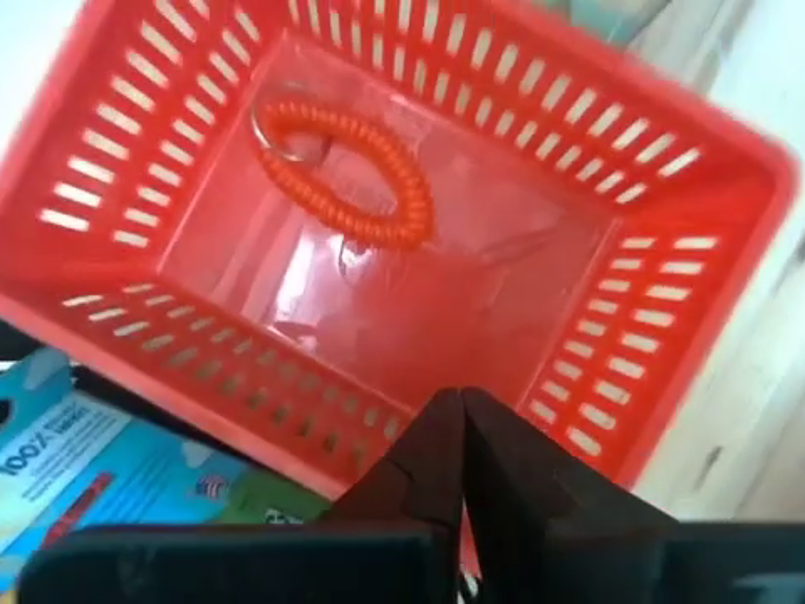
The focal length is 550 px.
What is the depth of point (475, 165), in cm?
17.0
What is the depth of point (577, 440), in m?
0.14
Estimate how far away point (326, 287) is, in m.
0.17
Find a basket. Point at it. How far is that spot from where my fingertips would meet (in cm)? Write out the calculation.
Where the fingertips would meet: pixel (464, 402), depth ~ 11.0 cm
Basket: pixel (285, 333), depth ~ 17.2 cm
Ahead = object depth - fingertip depth = 17.2 - 11.0 = 6.2 cm
Right of the fingertips ~ -5.1 cm
Down from the fingertips ~ -1.1 cm
Distance = sqrt(ahead**2 + right**2 + down**2) = sqrt(6.2**2 + (-5.1)**2 + (-1.1)**2) = 8.1 cm
